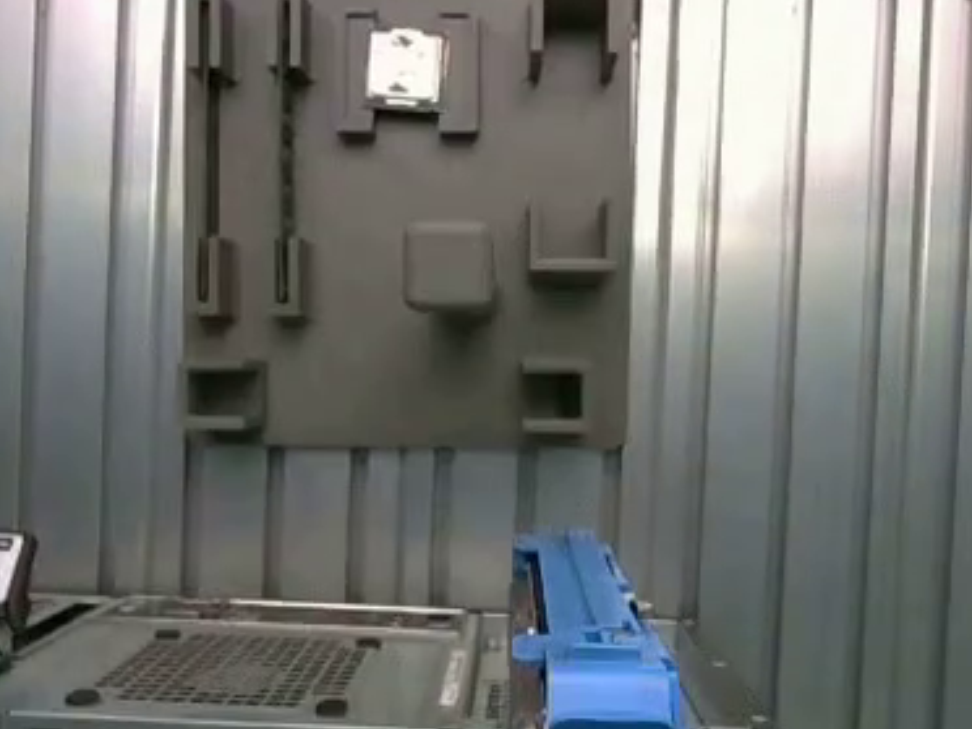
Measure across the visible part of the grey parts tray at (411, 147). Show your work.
True size ≈ 20.3 cm
Edges: (187, 210), (631, 214)
Apparent size = √((631 − 187)² + (214 − 210)²) = 444 px
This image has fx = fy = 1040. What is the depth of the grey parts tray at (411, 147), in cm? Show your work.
Distance from the camera = focal length × true size ÷ apparent size = 1040 × 20.3 ÷ 444 = 47.5 cm
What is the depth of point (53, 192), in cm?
48.4
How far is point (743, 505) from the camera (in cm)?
48.5
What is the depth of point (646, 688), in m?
0.141
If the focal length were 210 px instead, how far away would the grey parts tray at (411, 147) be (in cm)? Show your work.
Distance from the camera = focal length × true size ÷ apparent size = 210 × 20.3 ÷ 444 = 9.6 cm
